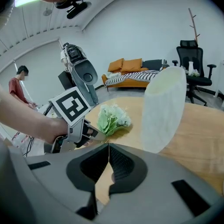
Operator: How far is pixel (151, 55) from me, looking through this camera, in cm? No need to be exact.
Robot: 116 cm.
Operator: what is distance between pixel (59, 96) and pixel (91, 56)
(Unit: cm) No need to be exact.
Robot: About 307 cm, straight-line.
Operator: What's the camera's distance to pixel (61, 101), in cm? No need to be exact.
Robot: Depth: 11 cm.
Operator: Distance from camera to pixel (63, 80) minus distance to pixel (128, 103): what is it, in cm? No need to be exact.
Robot: That's about 100 cm.
